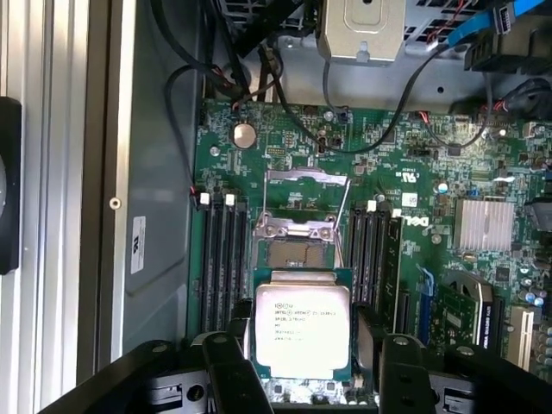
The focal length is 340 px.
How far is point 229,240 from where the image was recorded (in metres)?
0.288

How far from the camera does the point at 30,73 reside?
12.14 inches

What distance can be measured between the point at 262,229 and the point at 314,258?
50 millimetres

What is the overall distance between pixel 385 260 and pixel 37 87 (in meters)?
0.350

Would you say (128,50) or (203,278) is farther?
(203,278)

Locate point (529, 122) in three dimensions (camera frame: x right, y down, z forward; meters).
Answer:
(0.218, -0.076, 0.289)

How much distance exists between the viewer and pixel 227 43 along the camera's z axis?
11.40 inches

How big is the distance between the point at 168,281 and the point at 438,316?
0.694 ft

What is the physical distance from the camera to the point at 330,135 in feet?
0.952

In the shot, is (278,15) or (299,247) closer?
(278,15)

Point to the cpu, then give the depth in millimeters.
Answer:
(302, 323), 139 millimeters

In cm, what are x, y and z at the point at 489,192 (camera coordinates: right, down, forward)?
(18.6, -1.6, 29.3)

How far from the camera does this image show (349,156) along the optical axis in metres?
0.291

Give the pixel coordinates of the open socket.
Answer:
(293, 252)

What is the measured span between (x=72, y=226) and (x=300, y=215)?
215mm

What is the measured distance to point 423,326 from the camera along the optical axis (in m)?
0.290

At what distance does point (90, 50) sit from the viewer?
135 millimetres

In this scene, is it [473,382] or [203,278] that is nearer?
[473,382]

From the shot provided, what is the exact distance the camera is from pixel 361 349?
128 mm
